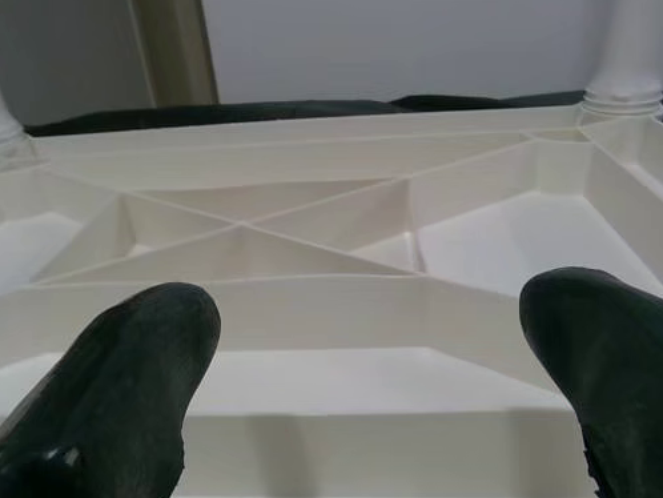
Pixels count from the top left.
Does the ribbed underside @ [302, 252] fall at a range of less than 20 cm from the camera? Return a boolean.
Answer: False
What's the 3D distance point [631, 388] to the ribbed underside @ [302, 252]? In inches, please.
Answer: 7.3 in
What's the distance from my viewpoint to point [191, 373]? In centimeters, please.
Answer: 8.9 cm
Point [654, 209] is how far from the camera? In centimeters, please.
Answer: 25.6 cm
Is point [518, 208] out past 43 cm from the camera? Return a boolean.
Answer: False
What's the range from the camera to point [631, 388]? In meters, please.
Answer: 0.072 m
